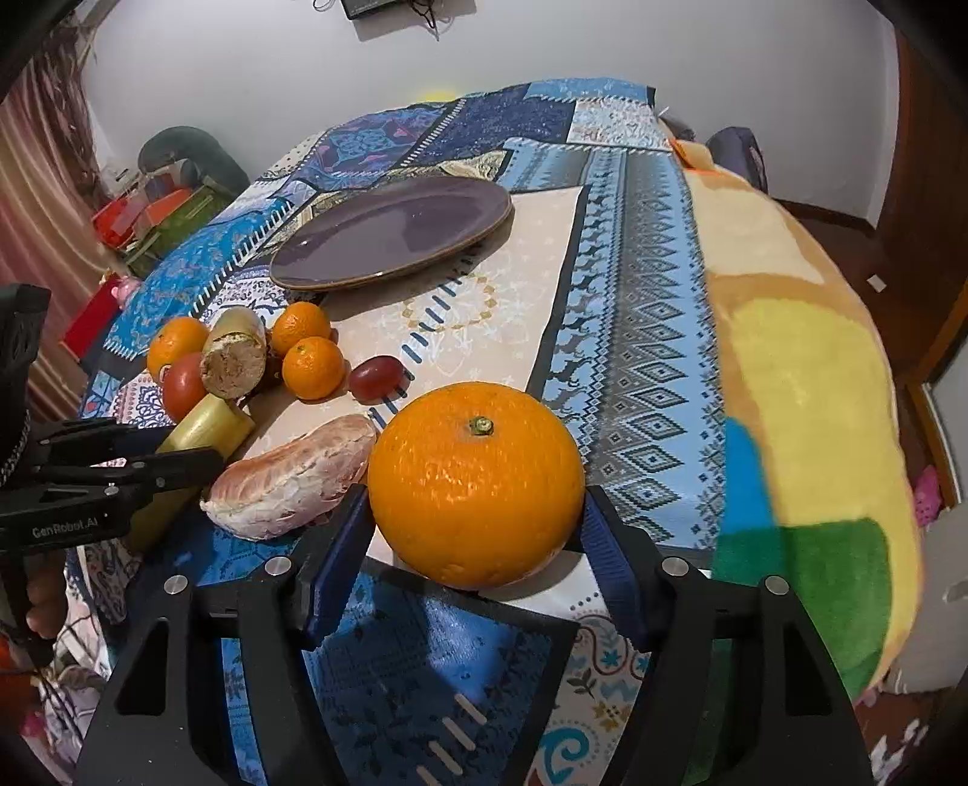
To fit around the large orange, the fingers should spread 6.2 cm.
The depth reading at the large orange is 9.2 cm.
